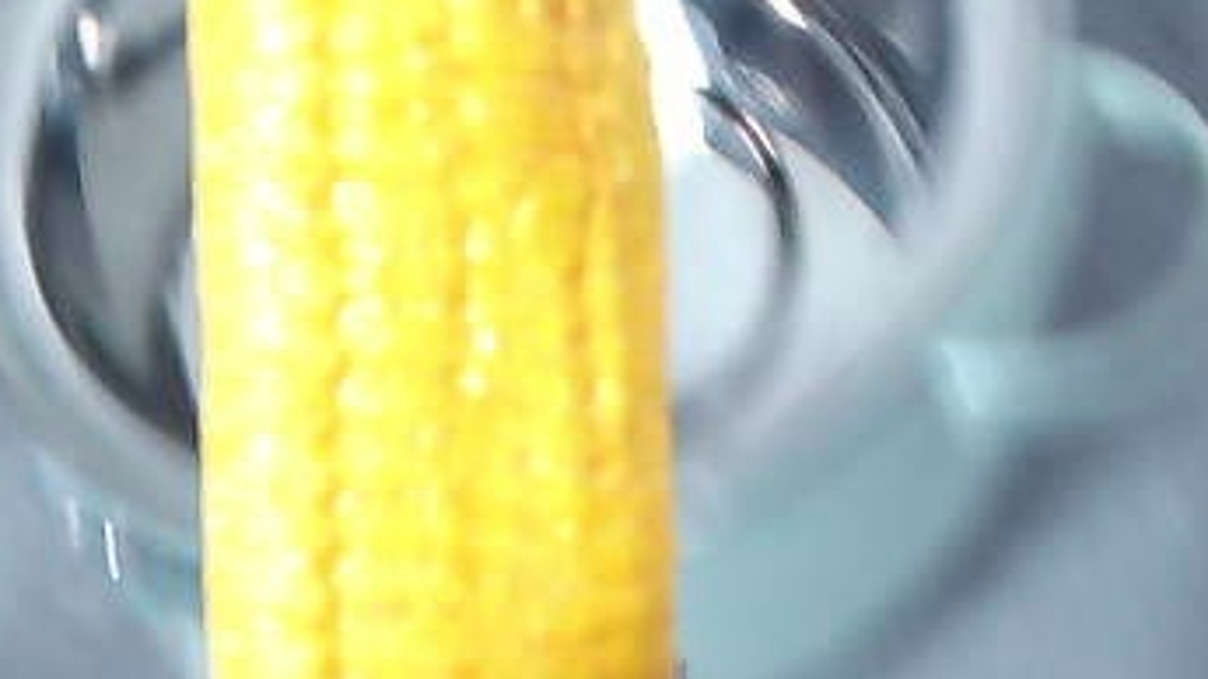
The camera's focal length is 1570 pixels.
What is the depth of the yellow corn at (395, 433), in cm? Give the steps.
Physical size ≈ 3.3 cm
Edge pixels: (202, 434), (671, 433)
Size in pixels = sqrt((671 - 202)^2 + (434 - 433)^2) = 469 px
Depth = focal length * physical size / size in pixels = 1570 * 3.3 / 469 = 11.0 cm
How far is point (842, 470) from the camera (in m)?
0.303
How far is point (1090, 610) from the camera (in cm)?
38.2
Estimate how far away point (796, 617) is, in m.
0.341
